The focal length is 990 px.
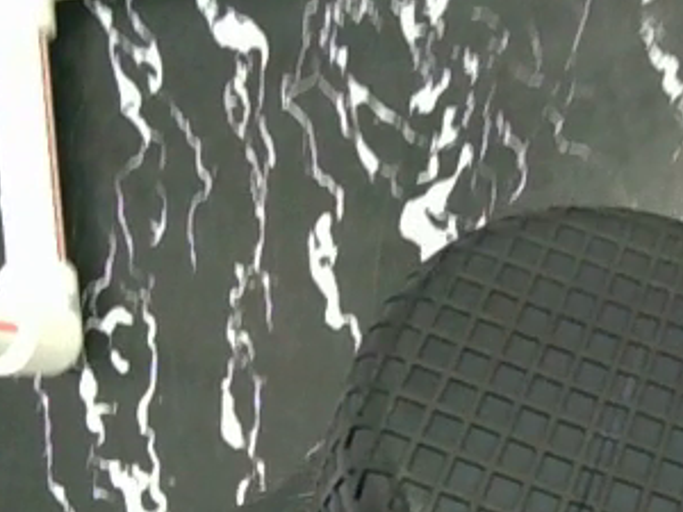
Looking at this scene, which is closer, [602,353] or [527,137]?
[602,353]

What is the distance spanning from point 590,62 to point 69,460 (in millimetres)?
312

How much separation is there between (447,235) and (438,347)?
37.5cm

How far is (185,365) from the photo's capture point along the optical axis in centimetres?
49.2

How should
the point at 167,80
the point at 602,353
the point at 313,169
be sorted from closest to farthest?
1. the point at 602,353
2. the point at 313,169
3. the point at 167,80

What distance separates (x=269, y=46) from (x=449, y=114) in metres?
0.098

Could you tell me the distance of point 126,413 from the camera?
0.499 m

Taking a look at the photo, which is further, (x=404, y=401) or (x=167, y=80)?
(x=167, y=80)

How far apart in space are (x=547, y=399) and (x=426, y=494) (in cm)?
1.3

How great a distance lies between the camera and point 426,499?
0.076 meters

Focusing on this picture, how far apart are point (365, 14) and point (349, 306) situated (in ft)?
0.462

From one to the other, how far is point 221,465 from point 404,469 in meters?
0.413

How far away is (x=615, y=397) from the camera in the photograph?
0.079 m

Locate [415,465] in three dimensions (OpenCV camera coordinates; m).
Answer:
(0.006, 0.017, 0.078)

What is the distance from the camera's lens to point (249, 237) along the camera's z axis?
0.492m

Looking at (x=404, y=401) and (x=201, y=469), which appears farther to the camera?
(x=201, y=469)

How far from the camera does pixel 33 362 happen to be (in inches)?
18.64

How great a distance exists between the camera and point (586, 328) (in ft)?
0.276

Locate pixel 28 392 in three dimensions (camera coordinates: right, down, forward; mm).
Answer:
(-148, 68, 519)

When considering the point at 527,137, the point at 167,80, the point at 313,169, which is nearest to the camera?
the point at 527,137

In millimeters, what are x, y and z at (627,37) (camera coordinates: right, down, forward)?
(131, -101, 443)

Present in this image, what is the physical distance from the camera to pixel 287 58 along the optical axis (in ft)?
1.639

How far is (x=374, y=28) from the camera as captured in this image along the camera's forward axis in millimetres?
487
